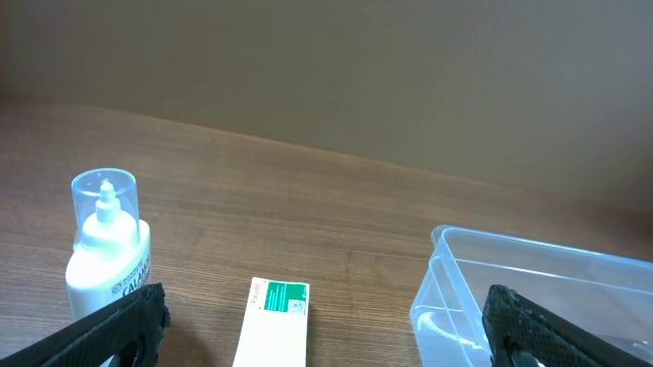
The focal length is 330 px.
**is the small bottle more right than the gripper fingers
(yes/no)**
No

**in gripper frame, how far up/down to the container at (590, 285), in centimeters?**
16cm down

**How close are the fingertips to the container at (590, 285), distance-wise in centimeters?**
35cm

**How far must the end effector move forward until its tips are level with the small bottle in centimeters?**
7cm

